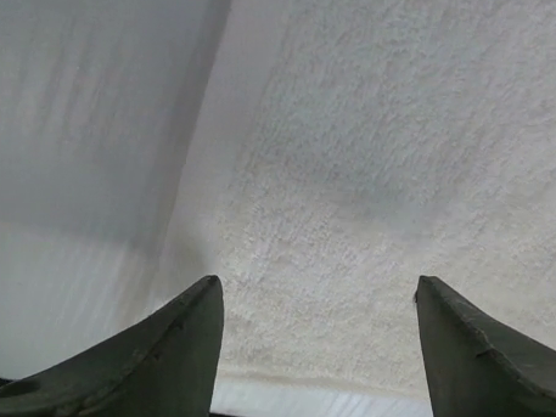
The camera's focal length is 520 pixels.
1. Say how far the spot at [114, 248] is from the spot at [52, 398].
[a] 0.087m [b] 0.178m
a
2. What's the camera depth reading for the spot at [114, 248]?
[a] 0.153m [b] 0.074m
a
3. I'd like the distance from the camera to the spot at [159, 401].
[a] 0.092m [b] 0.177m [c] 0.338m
a
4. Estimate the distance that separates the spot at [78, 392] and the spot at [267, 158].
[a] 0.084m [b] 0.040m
a
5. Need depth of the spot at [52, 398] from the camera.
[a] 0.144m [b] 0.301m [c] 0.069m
c
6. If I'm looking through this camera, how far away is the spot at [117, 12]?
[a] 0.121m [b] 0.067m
a
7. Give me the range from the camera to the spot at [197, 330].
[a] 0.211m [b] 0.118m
b
